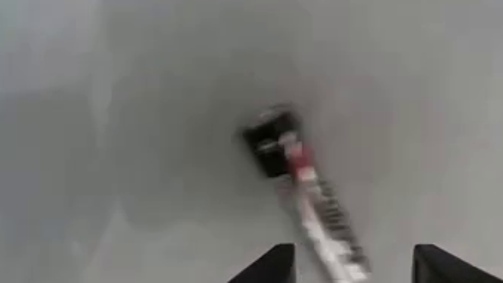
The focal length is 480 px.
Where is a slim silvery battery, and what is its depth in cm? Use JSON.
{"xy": [308, 200], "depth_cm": 12.5}
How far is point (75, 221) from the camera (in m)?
0.119
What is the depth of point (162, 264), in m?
0.128
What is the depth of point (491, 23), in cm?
13.0
